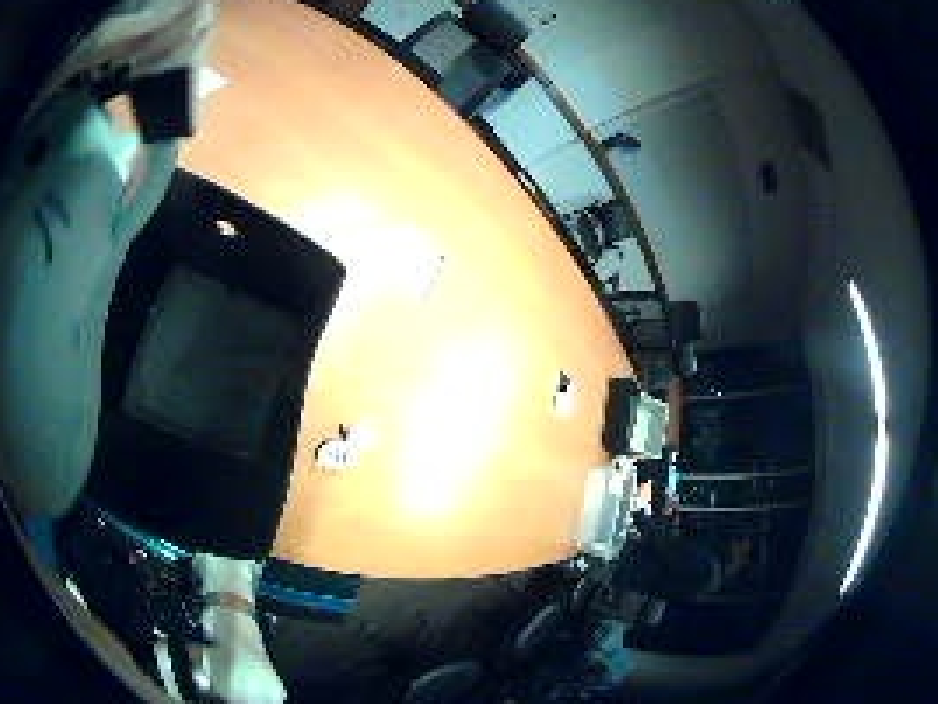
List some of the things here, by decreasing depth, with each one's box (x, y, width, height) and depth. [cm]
small white object: [553, 375, 25, 42], 100.8 cm
small white object: [315, 438, 42, 35], 42.7 cm

